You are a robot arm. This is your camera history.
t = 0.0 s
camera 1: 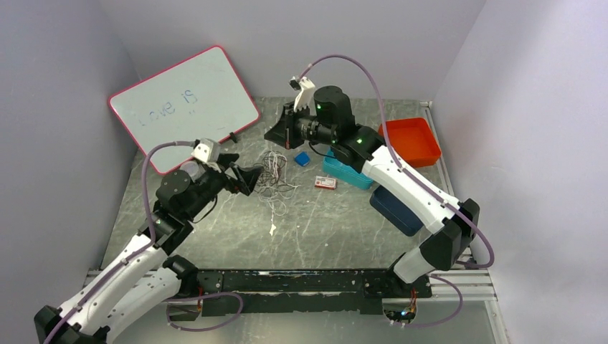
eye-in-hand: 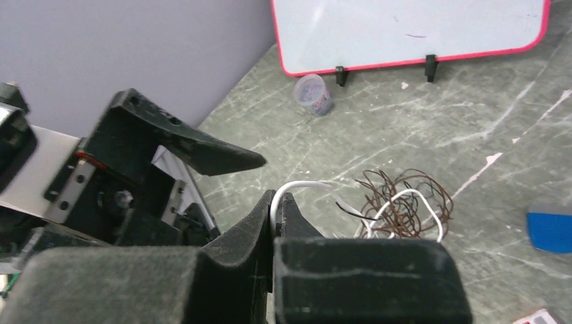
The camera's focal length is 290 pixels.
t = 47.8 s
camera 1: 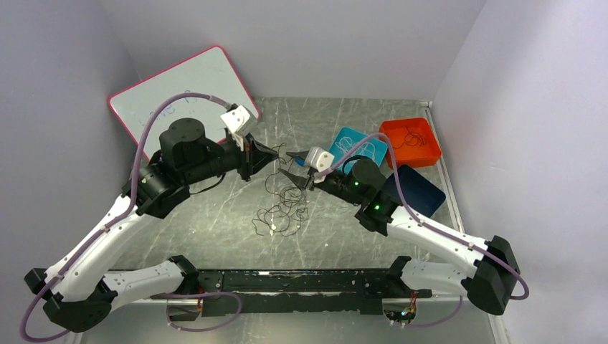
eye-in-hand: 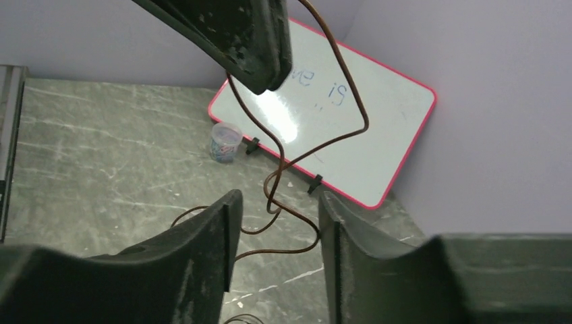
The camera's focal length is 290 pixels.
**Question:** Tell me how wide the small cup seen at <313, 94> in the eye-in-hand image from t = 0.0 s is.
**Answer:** The estimated width of the small cup seen at <313, 94> in the eye-in-hand image from t = 0.0 s is 6 cm.

